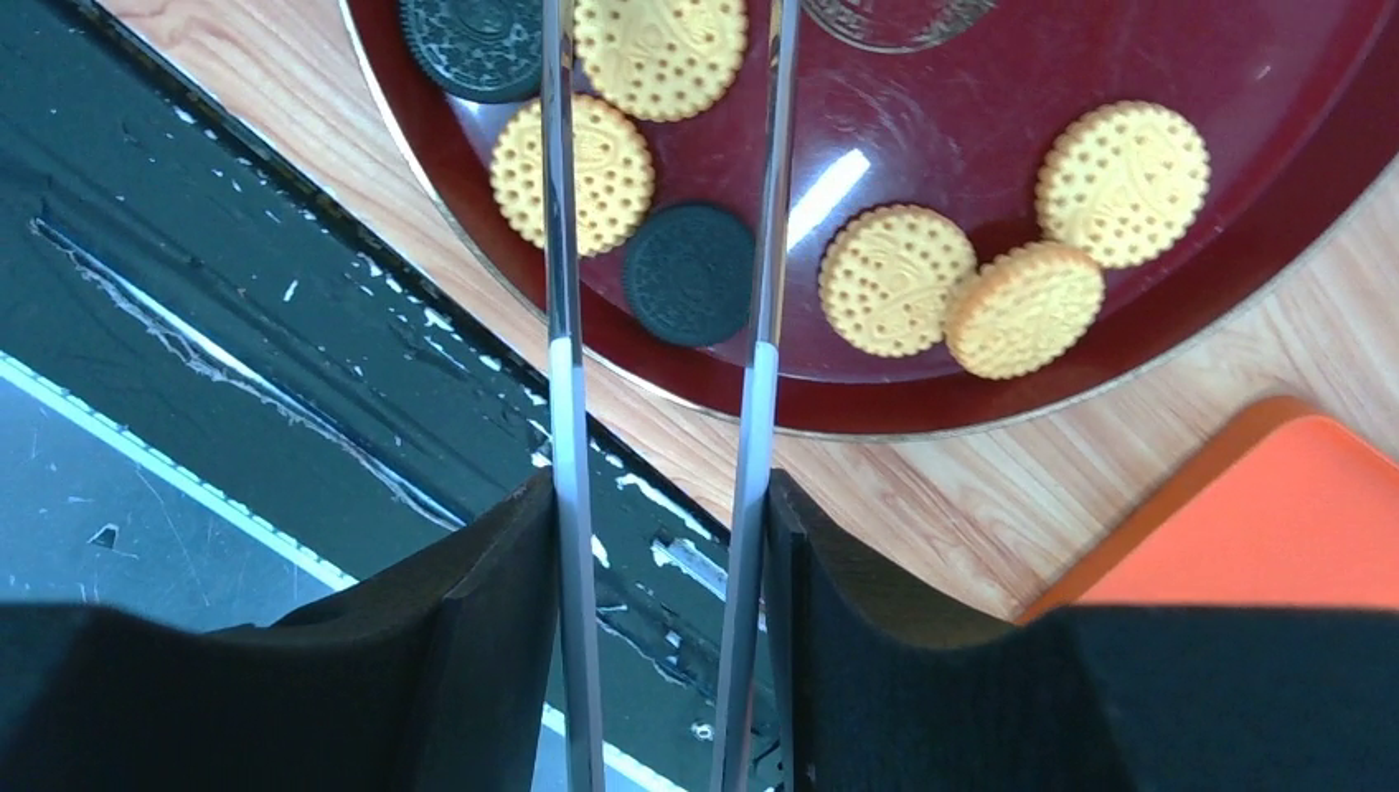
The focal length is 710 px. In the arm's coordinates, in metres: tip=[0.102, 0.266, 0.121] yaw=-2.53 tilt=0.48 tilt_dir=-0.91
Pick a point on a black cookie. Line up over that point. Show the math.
Black cookie: at (687, 259)
Where the gripper would land: (682, 349)
Error right in the picture ≈ 0.002 m
Error up in the picture ≈ 0.029 m
Picture right, in the arm's axes = (cos(yaw), sin(yaw)) = (cos(-2.53), sin(-2.53)) = (-0.819, -0.574)
Picture up, in the arm's axes = (-sin(yaw), cos(yaw)) = (0.574, -0.819)
Move = error right · picture right + error up · picture up = 0.002 · (-0.819, -0.574) + 0.029 · (0.574, -0.819) = (0.015, -0.025) m
Goal = tip + move = (0.102, 0.266) + (0.015, -0.025) = (0.117, 0.241) m
Distance to move = √(0.015² + (-0.025)²) = 0.029 m
Lined up before the move (within 0.02 m)? 0.029 ≥ 0.02, so no
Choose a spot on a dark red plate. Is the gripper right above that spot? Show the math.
Dark red plate: at (929, 124)
Where the gripper would land: (682, 349)
Error right in the picture ≈ 0.075 m
Error up in the picture ≈ 0.068 m
Picture right, in the arm's axes = (cos(yaw), sin(yaw)) = (cos(-2.53), sin(-2.53)) = (-0.819, -0.574)
Picture up, in the arm's axes = (-sin(yaw), cos(yaw)) = (0.574, -0.819)
Move = error right · picture right + error up · picture up = 0.075 · (-0.819, -0.574) + 0.068 · (0.574, -0.819) = (-0.022, -0.099) m
Goal = tip + move = (0.102, 0.266) + (-0.022, -0.099) = (0.080, 0.167) m
Distance to move = √((-0.022)² + (-0.099)²) = 0.101 m
Lined up (within 0.02 m)? 0.101 ≥ 0.02, so no
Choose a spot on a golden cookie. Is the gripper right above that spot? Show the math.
Golden cookie: at (1124, 174)
Where the gripper would land: (682, 349)
Error right in the picture ≈ 0.131 m
Error up in the picture ≈ 0.056 m
Picture right, in the arm's axes = (cos(yaw), sin(yaw)) = (cos(-2.53), sin(-2.53)) = (-0.819, -0.574)
Picture up, in the arm's axes = (-sin(yaw), cos(yaw)) = (0.574, -0.819)
Move = error right · picture right + error up · picture up = 0.131 · (-0.819, -0.574) + 0.056 · (0.574, -0.819) = (-0.075, -0.121) m
Goal = tip + move = (0.102, 0.266) + (-0.075, -0.121) = (0.027, 0.145) m
Distance to move = √((-0.075)² + (-0.121)²) = 0.142 m
Lined up (within 0.02 m)? 0.142 ≥ 0.02, so no
